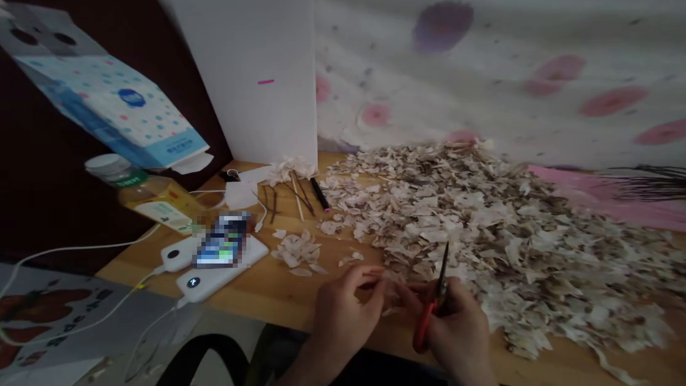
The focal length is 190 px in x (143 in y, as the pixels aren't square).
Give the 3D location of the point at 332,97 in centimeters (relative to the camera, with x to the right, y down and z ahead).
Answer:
(-3.0, -32.1, 49.8)

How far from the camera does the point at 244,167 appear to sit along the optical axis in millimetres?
580

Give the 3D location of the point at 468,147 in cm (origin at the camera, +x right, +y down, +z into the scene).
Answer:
(33.7, -16.3, 55.8)

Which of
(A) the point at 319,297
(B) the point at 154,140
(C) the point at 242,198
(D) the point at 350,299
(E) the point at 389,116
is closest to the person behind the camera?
(D) the point at 350,299

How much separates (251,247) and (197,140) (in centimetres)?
31.7

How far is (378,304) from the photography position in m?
0.225

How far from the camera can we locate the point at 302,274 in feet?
1.126

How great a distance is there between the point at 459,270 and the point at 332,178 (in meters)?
0.372

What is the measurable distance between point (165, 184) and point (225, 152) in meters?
0.320

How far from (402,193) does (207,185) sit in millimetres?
528

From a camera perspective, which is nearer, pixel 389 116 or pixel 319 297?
pixel 319 297

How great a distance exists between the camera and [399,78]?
17.45 inches

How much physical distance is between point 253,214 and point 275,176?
13.8 cm

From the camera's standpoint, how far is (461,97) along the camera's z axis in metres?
0.462

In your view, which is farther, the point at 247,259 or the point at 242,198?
the point at 242,198

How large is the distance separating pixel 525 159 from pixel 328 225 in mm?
592

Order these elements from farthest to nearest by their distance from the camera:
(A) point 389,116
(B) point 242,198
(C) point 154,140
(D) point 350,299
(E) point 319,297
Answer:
(A) point 389,116
(B) point 242,198
(C) point 154,140
(E) point 319,297
(D) point 350,299

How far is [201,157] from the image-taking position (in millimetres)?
400

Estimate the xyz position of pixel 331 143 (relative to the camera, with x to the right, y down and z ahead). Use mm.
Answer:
(-39, -209, 620)

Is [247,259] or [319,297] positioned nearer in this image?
[319,297]

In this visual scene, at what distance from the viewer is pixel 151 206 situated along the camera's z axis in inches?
11.31

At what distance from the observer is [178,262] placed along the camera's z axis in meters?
0.329

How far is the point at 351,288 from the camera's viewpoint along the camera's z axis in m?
0.217
